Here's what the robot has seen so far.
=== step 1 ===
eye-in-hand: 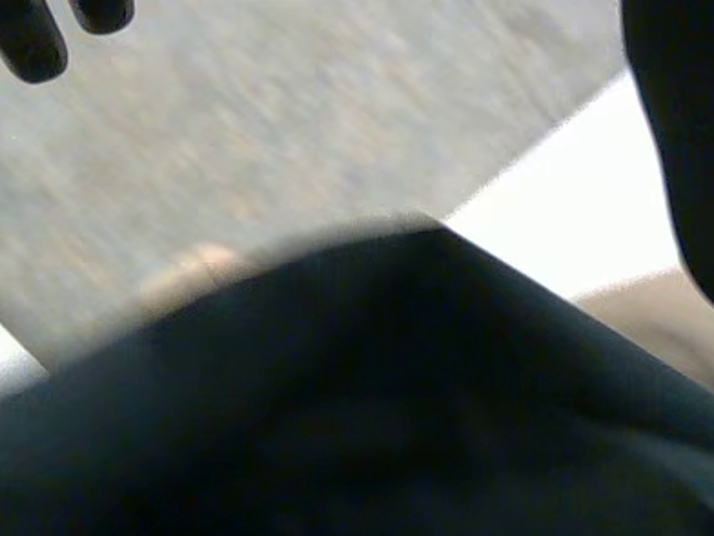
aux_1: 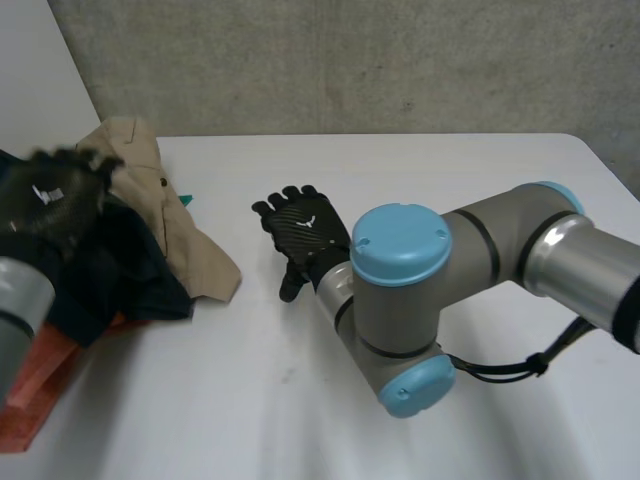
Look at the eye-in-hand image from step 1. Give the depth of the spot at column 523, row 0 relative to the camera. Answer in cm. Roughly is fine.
Approx. 72 centimeters
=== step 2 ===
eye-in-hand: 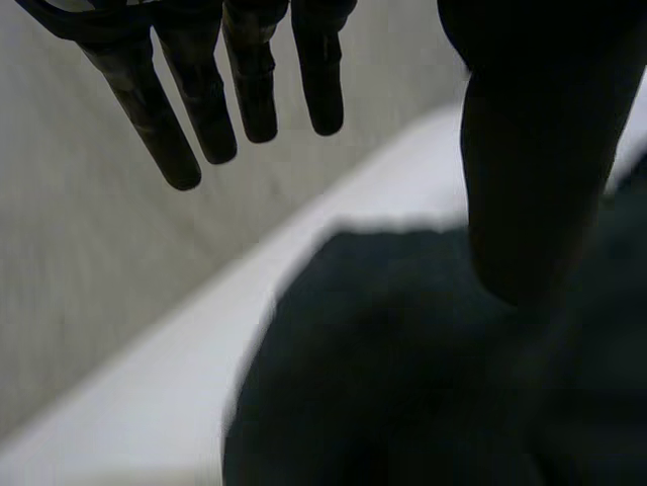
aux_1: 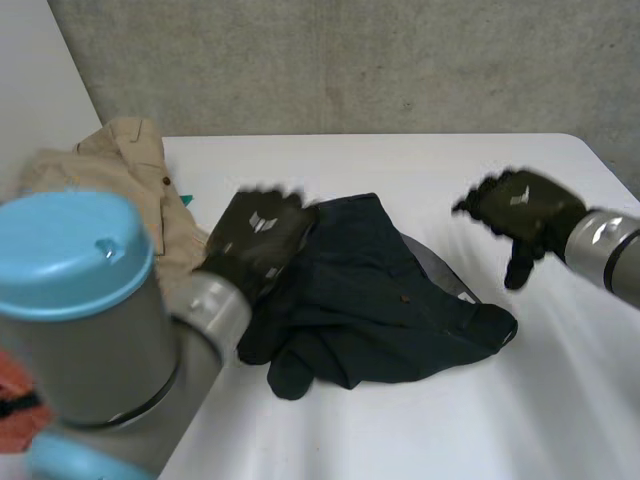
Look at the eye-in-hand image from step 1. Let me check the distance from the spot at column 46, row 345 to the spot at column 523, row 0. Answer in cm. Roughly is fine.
Approx. 60 centimeters
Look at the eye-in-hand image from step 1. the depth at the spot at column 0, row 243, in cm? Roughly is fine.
Approx. 68 centimeters
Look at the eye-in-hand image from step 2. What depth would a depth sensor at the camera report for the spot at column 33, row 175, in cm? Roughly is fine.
Approx. 58 centimeters
